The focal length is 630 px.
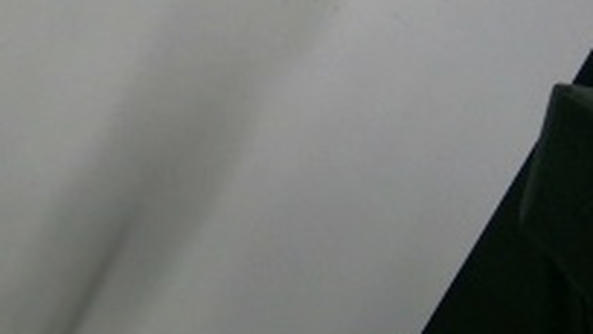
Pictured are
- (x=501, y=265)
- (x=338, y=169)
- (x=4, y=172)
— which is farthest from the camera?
(x=501, y=265)

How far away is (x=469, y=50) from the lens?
0.17 metres

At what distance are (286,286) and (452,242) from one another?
4.9 cm

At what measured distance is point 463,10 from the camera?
17.2cm

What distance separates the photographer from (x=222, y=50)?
0.15 metres

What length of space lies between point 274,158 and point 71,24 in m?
0.06

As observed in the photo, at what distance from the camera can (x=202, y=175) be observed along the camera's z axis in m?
0.16

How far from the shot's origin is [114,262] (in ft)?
0.52

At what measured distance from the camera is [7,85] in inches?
5.56

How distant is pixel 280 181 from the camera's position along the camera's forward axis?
0.17m

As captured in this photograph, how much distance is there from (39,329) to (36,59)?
0.231 ft

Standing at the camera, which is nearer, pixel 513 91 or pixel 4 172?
pixel 4 172

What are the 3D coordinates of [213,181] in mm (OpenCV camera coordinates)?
(-22, 4, 163)

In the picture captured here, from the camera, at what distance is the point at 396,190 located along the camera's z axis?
0.586ft

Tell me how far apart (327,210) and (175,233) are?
41 millimetres

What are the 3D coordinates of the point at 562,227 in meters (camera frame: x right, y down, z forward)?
(0.030, 0.007, 0.078)

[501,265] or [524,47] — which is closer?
[524,47]

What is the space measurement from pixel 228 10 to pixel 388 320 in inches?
3.87

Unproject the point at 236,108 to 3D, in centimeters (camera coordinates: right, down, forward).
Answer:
(-1.6, -1.5, 16.0)

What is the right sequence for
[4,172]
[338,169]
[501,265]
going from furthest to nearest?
[501,265], [338,169], [4,172]

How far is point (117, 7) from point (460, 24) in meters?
0.09

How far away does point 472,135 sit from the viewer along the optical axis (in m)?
0.18
